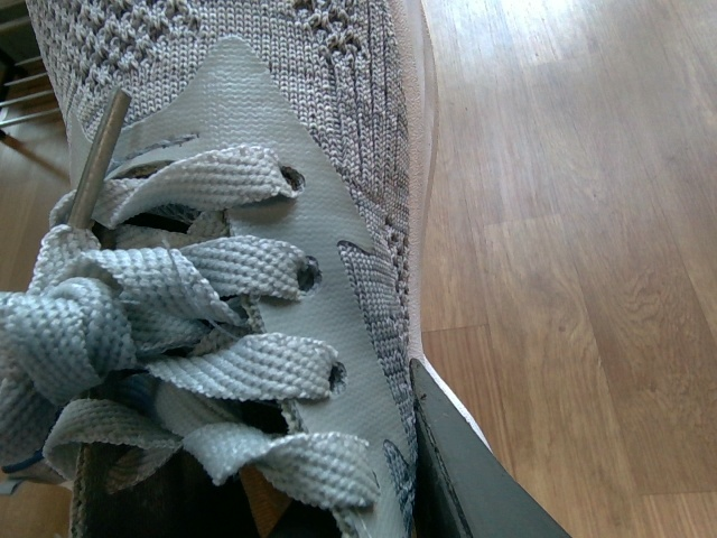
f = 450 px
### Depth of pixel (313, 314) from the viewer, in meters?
0.068

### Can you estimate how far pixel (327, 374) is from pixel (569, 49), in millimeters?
705

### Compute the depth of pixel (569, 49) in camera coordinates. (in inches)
24.2

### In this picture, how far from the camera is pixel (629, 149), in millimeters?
540

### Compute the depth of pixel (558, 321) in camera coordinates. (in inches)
19.3

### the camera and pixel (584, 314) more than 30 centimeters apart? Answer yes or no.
yes

